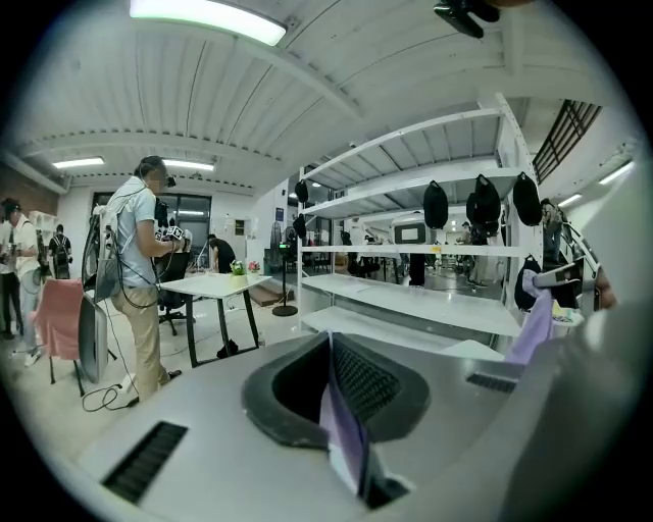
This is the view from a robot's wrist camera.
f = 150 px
the surface at x=267, y=260 depth estimate: 429 centimeters
the surface at x=387, y=301 depth estimate: 103 centimeters
the surface at x=250, y=155 depth estimate: 238 centimeters
